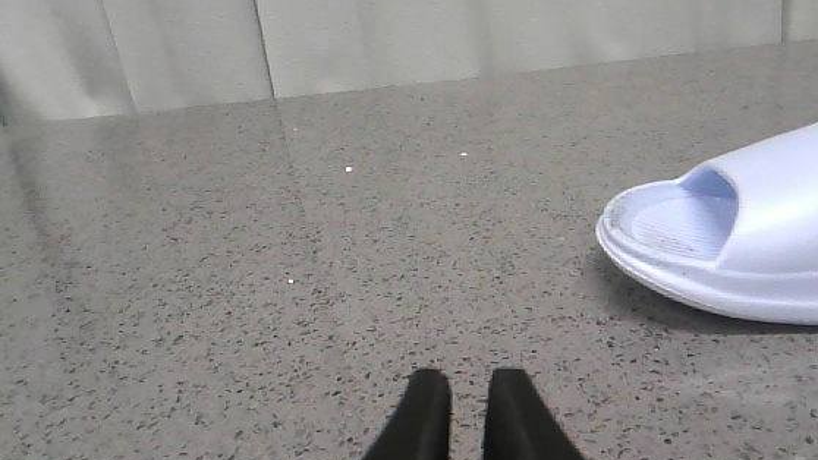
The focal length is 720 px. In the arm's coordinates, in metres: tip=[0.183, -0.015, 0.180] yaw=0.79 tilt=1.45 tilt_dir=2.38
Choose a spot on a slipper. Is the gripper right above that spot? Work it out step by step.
Slipper: pixel (790, 238)
Spot straight below the gripper: below the image
Error right in the image: about 0.105 m
Error up in the image: about 0.125 m
Image right, in the arm's axes = (cos(yaw), sin(yaw)) = (cos(0.79), sin(0.79)) = (0.704, 0.710)
Image up, in the arm's axes = (-sin(yaw), cos(yaw)) = (-0.710, 0.704)
Move = error right * image right + error up * image up = 0.105 * (0.704, 0.710) + 0.125 * (-0.710, 0.704) = (-0.015, 0.163) m
Goal = tip + move = (0.183, -0.015) + (-0.015, 0.163) = (0.168, 0.148) m
Distance to move = sqrt((-0.015)^2 + 0.163^2) = 0.164 m
Lined up (within 0.02 m)? 0.164 >= 0.02, so no
